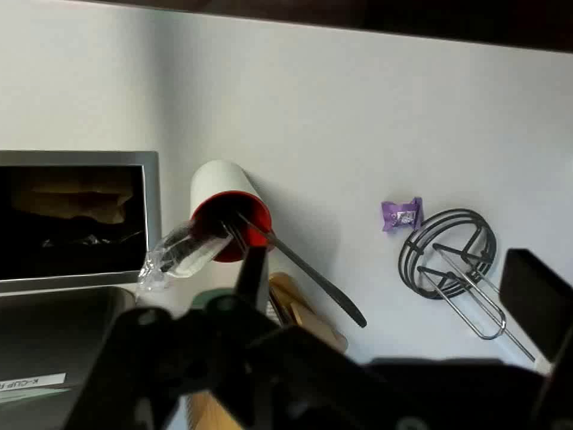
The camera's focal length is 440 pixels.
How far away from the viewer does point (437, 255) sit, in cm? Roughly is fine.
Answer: Measured from the camera, point (437, 255) is 71 cm away.
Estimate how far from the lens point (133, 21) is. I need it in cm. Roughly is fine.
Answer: Relative to the camera, point (133, 21) sits at a depth of 46 cm.
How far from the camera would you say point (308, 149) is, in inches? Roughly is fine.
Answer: The camera sees point (308, 149) at a depth of 23 in.
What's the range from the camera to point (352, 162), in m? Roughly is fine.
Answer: The distance between the lens and point (352, 162) is 0.60 m.
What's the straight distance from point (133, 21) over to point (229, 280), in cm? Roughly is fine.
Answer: Between point (133, 21) and point (229, 280), the distance is 36 cm.
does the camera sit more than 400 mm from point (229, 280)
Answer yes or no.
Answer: Yes.
